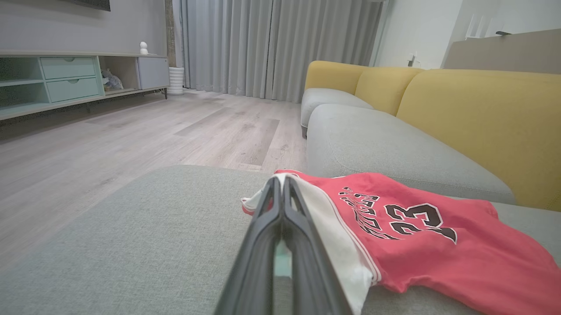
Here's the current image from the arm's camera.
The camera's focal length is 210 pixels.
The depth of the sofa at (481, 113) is 80.2 cm.
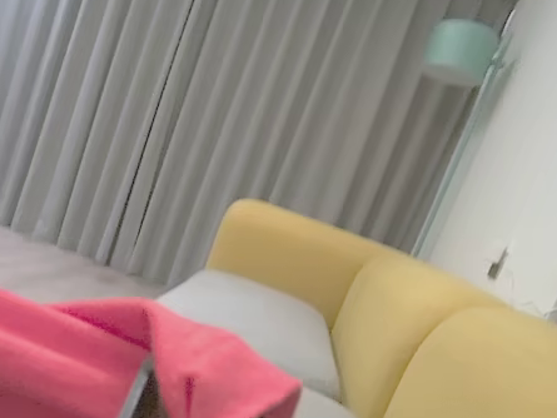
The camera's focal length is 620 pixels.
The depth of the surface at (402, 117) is 346.7 cm.
